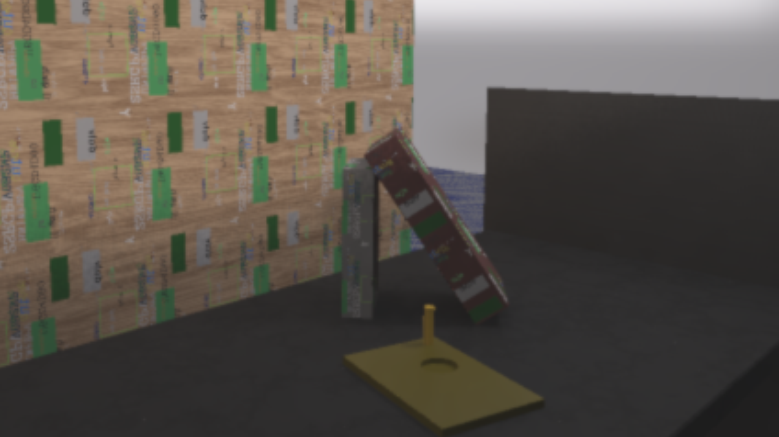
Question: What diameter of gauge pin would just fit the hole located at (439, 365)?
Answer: ~3.6 cm

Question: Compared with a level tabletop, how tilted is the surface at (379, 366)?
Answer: ~0°

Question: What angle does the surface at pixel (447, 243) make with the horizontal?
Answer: ~90°

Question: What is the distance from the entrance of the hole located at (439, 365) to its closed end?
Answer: ~0.6 cm

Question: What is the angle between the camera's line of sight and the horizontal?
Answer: ~13°

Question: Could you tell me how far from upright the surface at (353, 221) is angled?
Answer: ~0°

